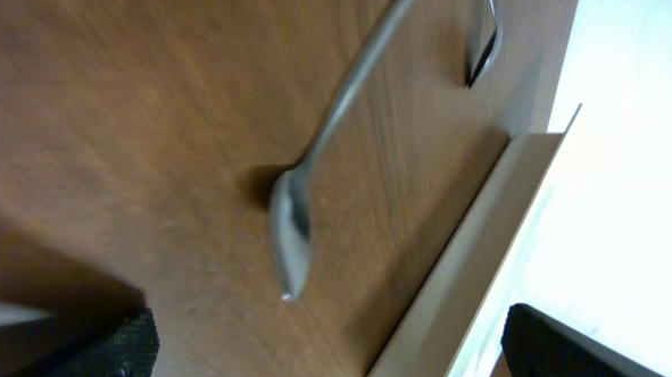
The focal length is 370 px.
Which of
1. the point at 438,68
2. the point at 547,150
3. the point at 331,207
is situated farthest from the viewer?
the point at 547,150

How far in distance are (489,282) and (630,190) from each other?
45.1 cm

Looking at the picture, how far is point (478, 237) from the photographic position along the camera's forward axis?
0.941 feet

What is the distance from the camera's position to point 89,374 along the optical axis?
0.227 ft

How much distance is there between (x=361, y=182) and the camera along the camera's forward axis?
163 millimetres

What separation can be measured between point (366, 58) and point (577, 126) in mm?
285

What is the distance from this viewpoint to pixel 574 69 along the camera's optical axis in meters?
0.484

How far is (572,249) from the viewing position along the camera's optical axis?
69.4 centimetres

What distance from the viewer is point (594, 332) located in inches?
32.46

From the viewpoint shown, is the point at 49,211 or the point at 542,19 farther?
the point at 542,19

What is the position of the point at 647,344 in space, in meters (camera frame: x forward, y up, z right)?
(0.751, -0.321, 0.638)

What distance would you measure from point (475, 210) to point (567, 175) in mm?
384

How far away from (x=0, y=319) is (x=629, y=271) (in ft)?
2.736

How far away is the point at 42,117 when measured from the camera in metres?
0.066

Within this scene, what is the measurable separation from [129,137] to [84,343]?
1.67 inches

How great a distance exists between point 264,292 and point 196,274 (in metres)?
0.034

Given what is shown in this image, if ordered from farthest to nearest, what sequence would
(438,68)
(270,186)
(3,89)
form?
1. (438,68)
2. (270,186)
3. (3,89)

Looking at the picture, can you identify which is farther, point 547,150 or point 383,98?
point 547,150

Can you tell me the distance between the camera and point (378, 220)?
18.8 centimetres

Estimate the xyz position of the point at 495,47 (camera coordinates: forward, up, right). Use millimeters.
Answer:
(198, 76, 85)

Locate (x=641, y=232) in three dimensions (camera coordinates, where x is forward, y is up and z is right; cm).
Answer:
(58.3, -7.0, 48.5)

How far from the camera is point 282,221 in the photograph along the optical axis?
11.2 cm

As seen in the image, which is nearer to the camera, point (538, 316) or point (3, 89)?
point (3, 89)
